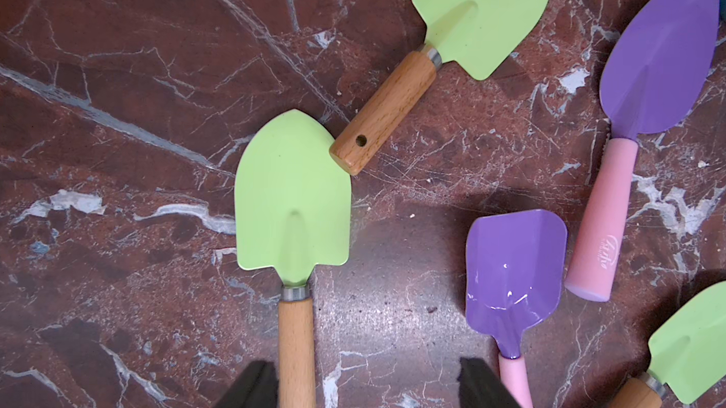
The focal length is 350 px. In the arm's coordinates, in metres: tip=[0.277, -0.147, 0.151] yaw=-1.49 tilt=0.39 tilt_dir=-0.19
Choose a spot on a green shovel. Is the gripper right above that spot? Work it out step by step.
Green shovel: at (293, 196)
Going straight down, the gripper lands at: (343, 242)
Error right in the picture ≈ -0.032 m
Error up in the picture ≈ 0.030 m
Picture right, in the arm's axes = (cos(yaw), sin(yaw)) = (cos(-1.49), sin(-1.49)) = (0.081, -0.997)
Picture up, in the arm's axes = (-sin(yaw), cos(yaw)) = (0.997, 0.081)
Move = error right * picture right + error up * picture up = -0.032 * (0.081, -0.997) + 0.030 * (0.997, 0.081) = (0.027, 0.034) m
Target = tip + move = (0.277, -0.147) + (0.027, 0.034) = (0.304, -0.113) m
Length of the move = sqrt(0.027^2 + 0.034^2) = 0.043 m
Lined up (within 0.02 m)? 0.043 >= 0.02, so no
